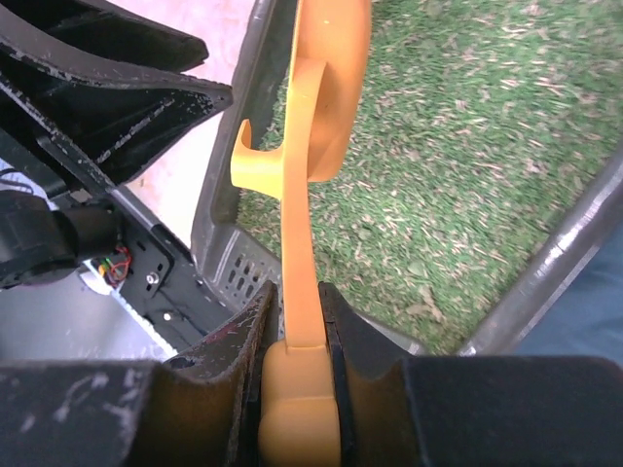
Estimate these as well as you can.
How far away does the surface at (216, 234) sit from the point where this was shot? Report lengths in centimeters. I'd say 31 centimeters.
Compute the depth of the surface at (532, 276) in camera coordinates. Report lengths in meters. The depth is 0.21 meters.
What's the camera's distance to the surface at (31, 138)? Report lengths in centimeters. The surface at (31, 138) sits about 15 centimeters away.
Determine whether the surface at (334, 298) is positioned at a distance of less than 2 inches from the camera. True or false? False.
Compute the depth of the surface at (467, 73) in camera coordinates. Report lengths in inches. Its depth is about 10 inches.
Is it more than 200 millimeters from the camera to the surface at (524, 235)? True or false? True.
